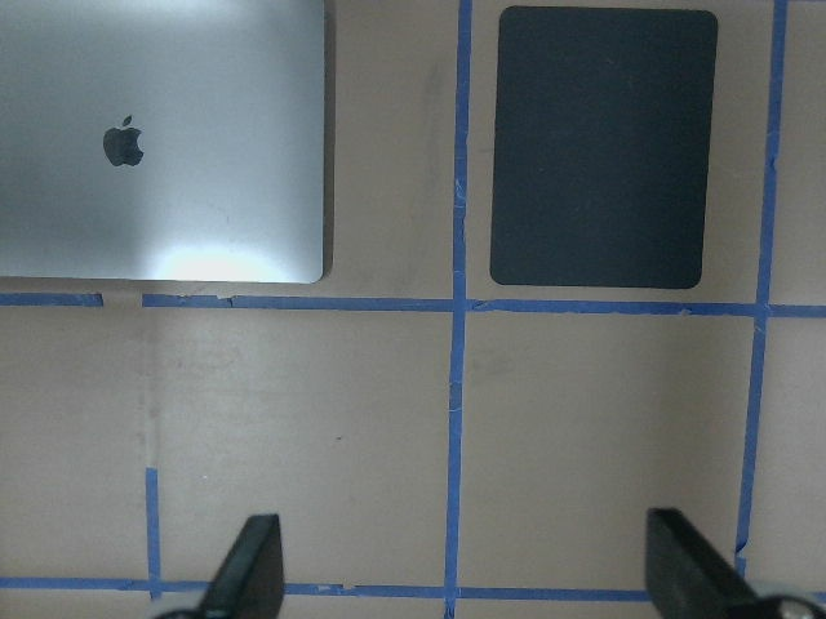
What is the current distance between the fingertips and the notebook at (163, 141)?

40 cm.

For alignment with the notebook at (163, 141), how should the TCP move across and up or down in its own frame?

20 cm left and 15 cm up.

